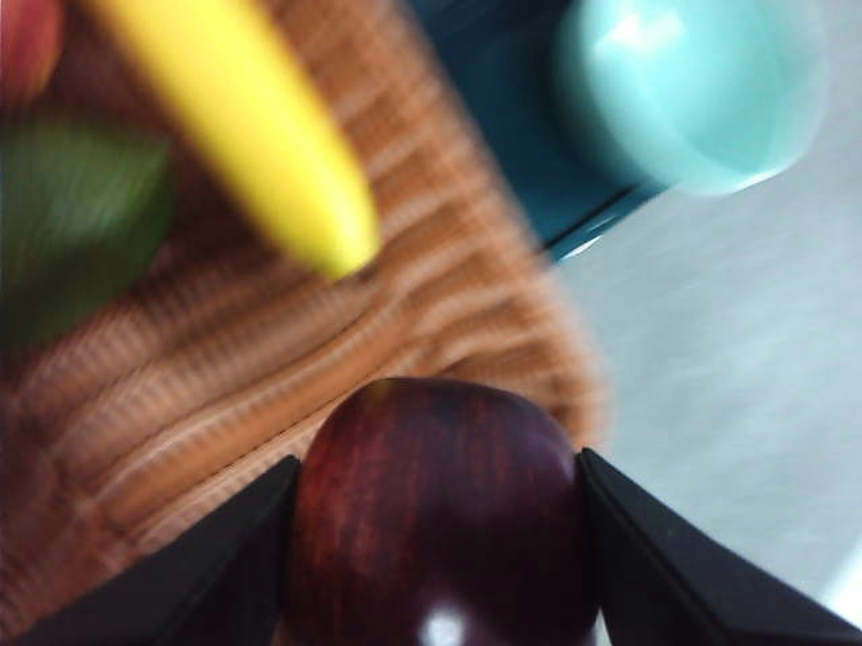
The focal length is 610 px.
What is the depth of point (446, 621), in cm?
8.4
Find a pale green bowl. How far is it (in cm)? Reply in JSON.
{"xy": [692, 94], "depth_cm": 31.9}
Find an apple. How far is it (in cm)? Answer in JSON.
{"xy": [441, 534], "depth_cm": 8.8}
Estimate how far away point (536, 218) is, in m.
0.288
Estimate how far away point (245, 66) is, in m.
0.191
